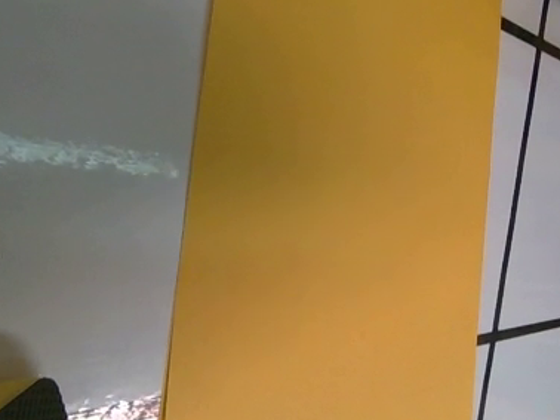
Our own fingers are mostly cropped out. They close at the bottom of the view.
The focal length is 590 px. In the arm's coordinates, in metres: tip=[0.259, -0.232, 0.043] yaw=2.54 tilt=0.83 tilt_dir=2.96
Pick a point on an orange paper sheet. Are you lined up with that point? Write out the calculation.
Orange paper sheet: at (323, 339)
Where the gripper would land if lowered straight down: (205, 344)
Gap right in the image ≈ 0.032 m
Gap up in the image ≈ -0.008 m
Image right, in the arm's axes = (cos(yaw), sin(yaw)) = (cos(2.54), sin(2.54)) = (-0.824, 0.566)
Image up, in the arm's axes = (-sin(yaw), cos(yaw)) = (-0.566, -0.824)
Move = gap right · image right + gap up · image up = 0.032 · (-0.824, 0.566) + (-0.008) · (-0.566, -0.824) = (-0.022, 0.025) m
Goal = tip + move = (0.259, -0.232) + (-0.022, 0.025) = (0.237, -0.207) m
Distance to move = √((-0.022)² + 0.025²) = 0.033 m
Lined up (within 0.02 m)? 0.033 ≥ 0.02, so no
